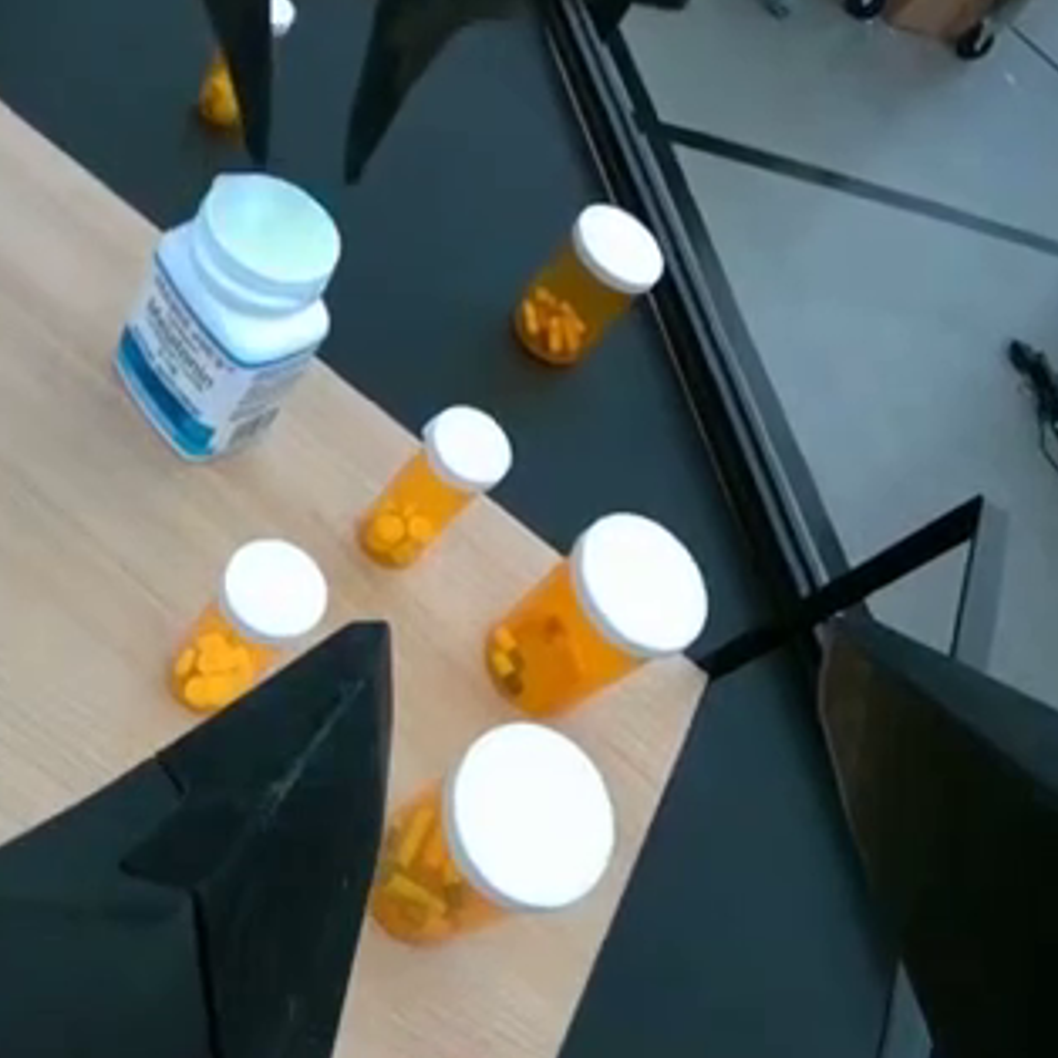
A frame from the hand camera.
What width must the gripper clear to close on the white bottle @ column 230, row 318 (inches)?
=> 1.9 in
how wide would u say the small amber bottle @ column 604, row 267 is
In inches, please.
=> 1.6 in
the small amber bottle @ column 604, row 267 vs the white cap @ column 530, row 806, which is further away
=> the small amber bottle
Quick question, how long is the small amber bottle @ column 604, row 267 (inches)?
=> 3.1 in
